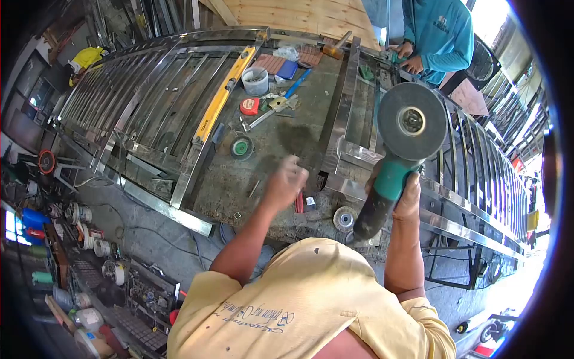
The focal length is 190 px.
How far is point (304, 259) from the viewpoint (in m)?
0.34

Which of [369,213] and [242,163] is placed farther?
[242,163]

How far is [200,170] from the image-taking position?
0.65m

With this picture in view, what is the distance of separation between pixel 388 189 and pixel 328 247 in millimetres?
217

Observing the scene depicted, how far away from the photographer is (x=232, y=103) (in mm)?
752

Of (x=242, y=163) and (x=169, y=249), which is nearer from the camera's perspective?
(x=242, y=163)

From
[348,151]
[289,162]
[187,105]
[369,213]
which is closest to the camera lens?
[369,213]

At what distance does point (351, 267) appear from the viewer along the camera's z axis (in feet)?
1.02

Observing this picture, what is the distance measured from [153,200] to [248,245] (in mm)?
461

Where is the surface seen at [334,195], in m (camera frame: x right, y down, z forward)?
(0.205, 0.081, 0.633)

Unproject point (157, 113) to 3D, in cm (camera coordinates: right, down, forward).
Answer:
(-59.9, -29.6, 75.4)

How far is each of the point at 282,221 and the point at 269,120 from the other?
39.4 cm

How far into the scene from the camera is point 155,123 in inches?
29.03

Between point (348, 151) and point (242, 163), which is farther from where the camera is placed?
point (242, 163)

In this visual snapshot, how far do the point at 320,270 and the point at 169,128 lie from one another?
2.696 ft

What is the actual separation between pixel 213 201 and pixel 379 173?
544mm

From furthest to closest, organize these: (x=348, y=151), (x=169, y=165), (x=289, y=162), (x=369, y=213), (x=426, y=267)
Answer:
(x=426, y=267)
(x=169, y=165)
(x=348, y=151)
(x=289, y=162)
(x=369, y=213)

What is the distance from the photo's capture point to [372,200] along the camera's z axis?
27.7 cm

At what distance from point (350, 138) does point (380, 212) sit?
46.4 cm

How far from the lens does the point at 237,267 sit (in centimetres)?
35.9

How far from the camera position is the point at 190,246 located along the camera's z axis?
1166mm

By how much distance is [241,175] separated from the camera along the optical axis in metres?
0.66

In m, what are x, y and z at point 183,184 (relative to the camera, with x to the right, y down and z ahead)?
(-0.334, 0.044, 0.602)
